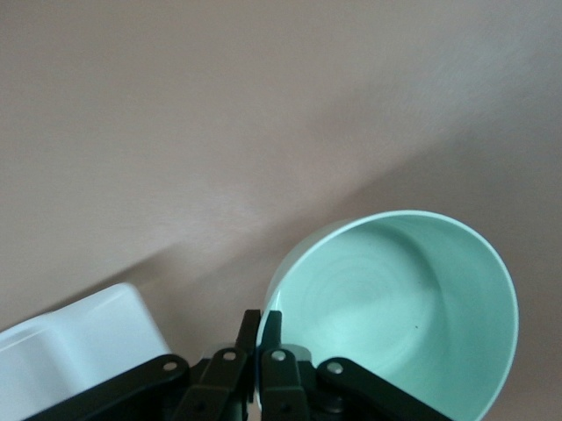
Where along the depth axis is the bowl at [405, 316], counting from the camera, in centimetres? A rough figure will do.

Looks like 20cm.

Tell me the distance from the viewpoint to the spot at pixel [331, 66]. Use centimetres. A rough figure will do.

25cm or so.

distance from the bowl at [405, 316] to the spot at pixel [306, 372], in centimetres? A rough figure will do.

My estimate is 10cm.

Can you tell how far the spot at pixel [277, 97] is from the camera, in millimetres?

256mm.

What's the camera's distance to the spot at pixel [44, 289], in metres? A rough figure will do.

Around 0.29m.

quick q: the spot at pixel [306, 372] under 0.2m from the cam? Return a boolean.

true

